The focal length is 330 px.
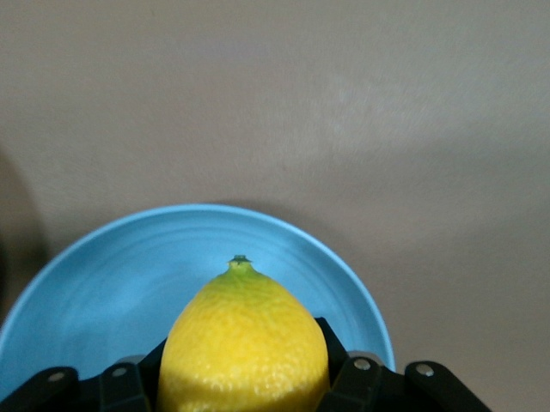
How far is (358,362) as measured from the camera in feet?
0.37

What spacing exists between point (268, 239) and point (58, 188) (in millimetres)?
111

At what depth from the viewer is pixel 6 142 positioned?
16.6 cm

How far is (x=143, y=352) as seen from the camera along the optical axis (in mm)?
172

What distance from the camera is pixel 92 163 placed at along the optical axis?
17.1 cm

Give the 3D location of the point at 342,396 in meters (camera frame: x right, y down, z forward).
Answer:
(0.018, 0.051, 0.089)

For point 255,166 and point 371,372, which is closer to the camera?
point 371,372

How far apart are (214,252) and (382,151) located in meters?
0.11

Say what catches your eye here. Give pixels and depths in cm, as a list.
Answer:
- blue plate (119,271): 16.3 cm
- lemon (246,338): 10.3 cm

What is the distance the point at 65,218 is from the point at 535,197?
0.869ft

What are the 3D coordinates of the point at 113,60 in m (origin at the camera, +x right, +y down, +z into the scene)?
(-0.083, -0.075, 0.168)

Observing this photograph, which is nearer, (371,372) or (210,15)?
(371,372)

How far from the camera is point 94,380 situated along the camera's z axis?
10.4 centimetres

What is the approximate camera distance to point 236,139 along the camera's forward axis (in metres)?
0.18

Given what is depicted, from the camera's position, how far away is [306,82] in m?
0.18

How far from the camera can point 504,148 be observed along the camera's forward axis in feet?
0.63

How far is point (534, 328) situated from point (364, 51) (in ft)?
0.64
